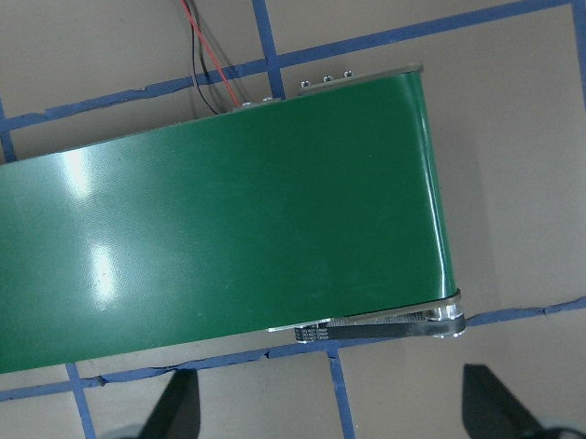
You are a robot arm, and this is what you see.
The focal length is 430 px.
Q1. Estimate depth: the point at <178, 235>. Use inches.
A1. I'd estimate 12 in.

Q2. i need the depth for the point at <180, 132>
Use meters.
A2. Approximately 0.29 m.

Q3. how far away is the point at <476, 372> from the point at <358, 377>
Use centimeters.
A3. They're about 25 cm apart.

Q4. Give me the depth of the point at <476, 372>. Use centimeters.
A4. It's roughly 14 cm from the lens.

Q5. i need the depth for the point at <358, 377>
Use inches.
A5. It's roughly 15 in from the lens.

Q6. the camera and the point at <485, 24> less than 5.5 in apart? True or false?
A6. False

